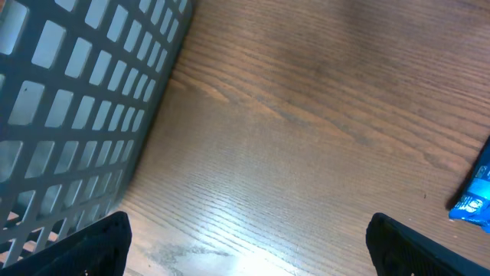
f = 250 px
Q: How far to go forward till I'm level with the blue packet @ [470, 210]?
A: The blue packet @ [470, 210]: 13.4 centimeters.
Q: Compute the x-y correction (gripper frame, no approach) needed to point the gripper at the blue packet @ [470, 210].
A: It's 24.2 centimeters to the right and 11.4 centimeters down.
